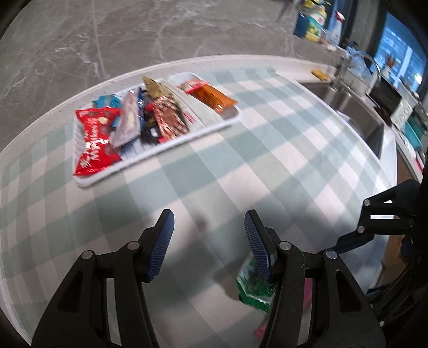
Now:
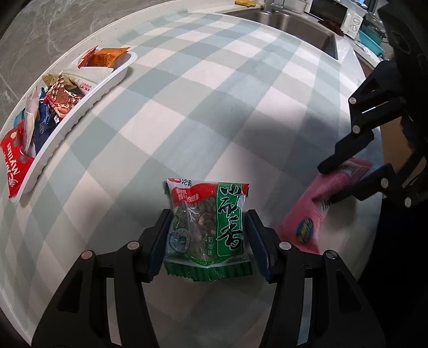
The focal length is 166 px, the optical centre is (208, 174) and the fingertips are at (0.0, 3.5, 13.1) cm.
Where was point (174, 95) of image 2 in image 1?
[264, 167]
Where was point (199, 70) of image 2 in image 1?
[284, 152]
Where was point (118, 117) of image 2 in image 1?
[217, 165]
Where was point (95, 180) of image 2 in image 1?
[189, 212]
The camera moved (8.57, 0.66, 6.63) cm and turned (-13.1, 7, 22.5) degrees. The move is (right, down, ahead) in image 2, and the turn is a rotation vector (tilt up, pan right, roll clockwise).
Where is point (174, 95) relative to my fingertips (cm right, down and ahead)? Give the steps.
In image 1: (264, 167)
Lens distortion: too large to triangulate
Depth by eye ≈ 20.3 cm
Right of the camera ≈ -4.7 cm
Down from the camera ≈ -10.7 cm
Offset = (right, down, depth) - fingertips = (-4.7, -10.7, 20.3) - (0.0, 3.5, 13.1) = (-4.7, -14.2, 7.2) cm
Between the fingers? no
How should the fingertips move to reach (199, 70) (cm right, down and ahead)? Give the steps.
In image 1: (284, 152)
Lens distortion: too large to triangulate
Depth by eye ≈ 22.6 cm
Right of the camera ≈ -1.5 cm
Down from the camera ≈ -16.6 cm
Offset = (right, down, depth) - fingertips = (-1.5, -16.6, 22.6) - (0.0, 3.5, 13.1) = (-1.5, -20.1, 9.5) cm
Between the fingers? no
